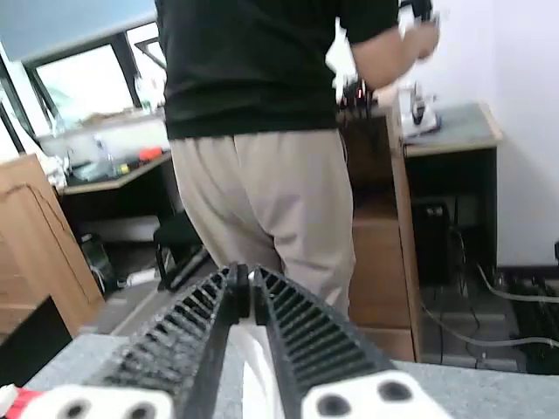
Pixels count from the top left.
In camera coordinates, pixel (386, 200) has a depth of 1212 mm.
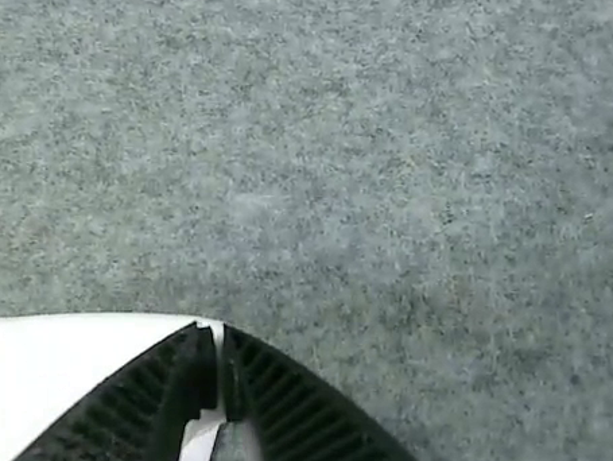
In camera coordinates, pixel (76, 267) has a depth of 167 mm.
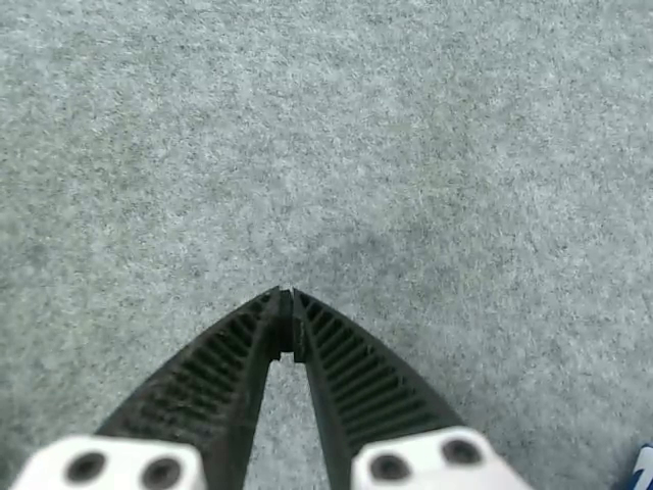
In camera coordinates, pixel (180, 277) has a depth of 122 mm.
